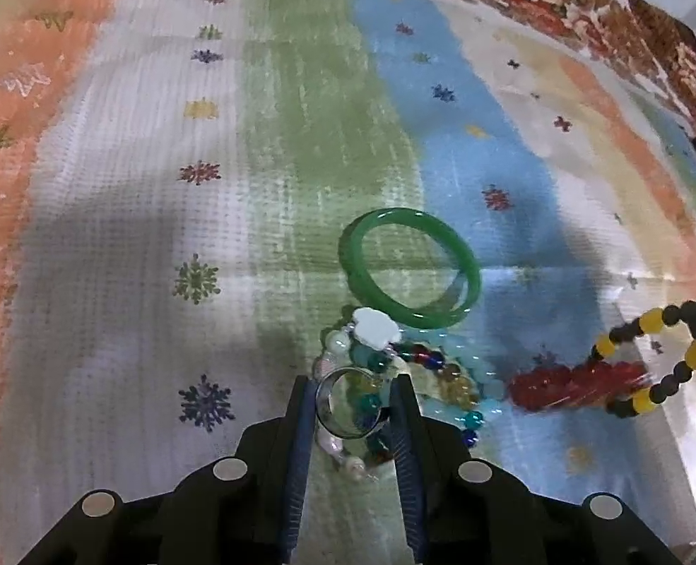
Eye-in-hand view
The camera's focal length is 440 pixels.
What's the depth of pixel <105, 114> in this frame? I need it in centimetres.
21.0 centimetres

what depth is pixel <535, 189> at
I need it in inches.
11.7 inches

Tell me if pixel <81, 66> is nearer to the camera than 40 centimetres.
yes

